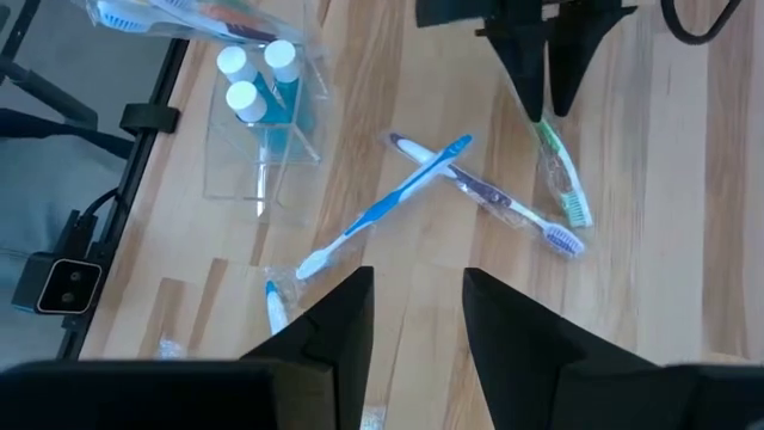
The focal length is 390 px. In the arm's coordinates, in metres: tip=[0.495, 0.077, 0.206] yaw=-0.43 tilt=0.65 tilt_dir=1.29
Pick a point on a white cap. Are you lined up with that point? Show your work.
White cap: pixel (279, 49)
Spot straight below the gripper: (425, 313)
Error right in the picture ≈ -0.099 m
Error up in the picture ≈ 0.182 m
Picture right, in the arm's axes = (cos(yaw), sin(yaw)) = (cos(-0.43), sin(-0.43)) = (0.909, -0.417)
Picture up, in the arm's axes = (-sin(yaw), cos(yaw)) = (0.417, 0.909)
Move = error right × picture right + error up × picture up = -0.099 × (0.909, -0.417) + 0.182 × (0.417, 0.909) = (-0.014, 0.207) m
Goal = tip + move = (0.495, 0.077) + (-0.014, 0.207) = (0.481, 0.284) m
Distance to move = √((-0.014)² + 0.207²) = 0.207 m
Lined up (within 0.02 m)? 0.207 ≥ 0.02, so no
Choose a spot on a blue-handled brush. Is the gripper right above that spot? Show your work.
Blue-handled brush: pixel (314, 263)
Spot straight below the gripper: (425, 313)
Error right in the picture ≈ -0.088 m
Error up in the picture ≈ 0.039 m
Picture right, in the arm's axes = (cos(yaw), sin(yaw)) = (cos(-0.43), sin(-0.43)) = (0.909, -0.417)
Picture up, in the arm's axes = (-sin(yaw), cos(yaw)) = (0.417, 0.909)
Move = error right × picture right + error up × picture up = -0.088 × (0.909, -0.417) + 0.039 × (0.417, 0.909) = (-0.064, 0.072) m
Goal = tip + move = (0.495, 0.077) + (-0.064, 0.072) = (0.431, 0.149) m
Distance to move = √((-0.064)² + 0.072²) = 0.096 m
Lined up (within 0.02 m)? 0.096 ≥ 0.02, so no
